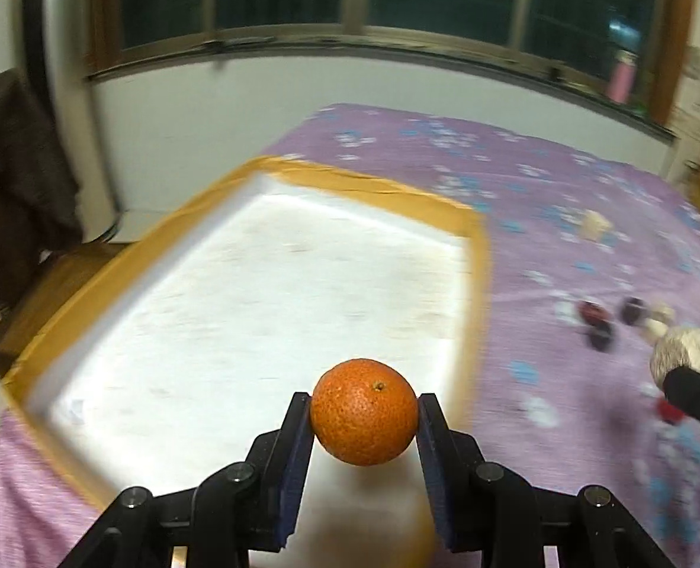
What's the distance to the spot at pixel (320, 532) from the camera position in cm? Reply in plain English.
The spot at pixel (320, 532) appears at a camera distance of 13.7 centimetres.
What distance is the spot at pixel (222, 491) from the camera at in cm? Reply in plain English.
The spot at pixel (222, 491) is at a depth of 6.8 centimetres.
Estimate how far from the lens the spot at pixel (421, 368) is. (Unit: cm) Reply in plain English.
The range from the camera to the spot at pixel (421, 368) is 21.6 centimetres.
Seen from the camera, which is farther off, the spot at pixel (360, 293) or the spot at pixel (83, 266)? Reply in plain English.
Between the spot at pixel (360, 293) and the spot at pixel (83, 266), the one lying at greater depth is the spot at pixel (83, 266).
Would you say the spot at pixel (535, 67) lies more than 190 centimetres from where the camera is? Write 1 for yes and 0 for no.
0
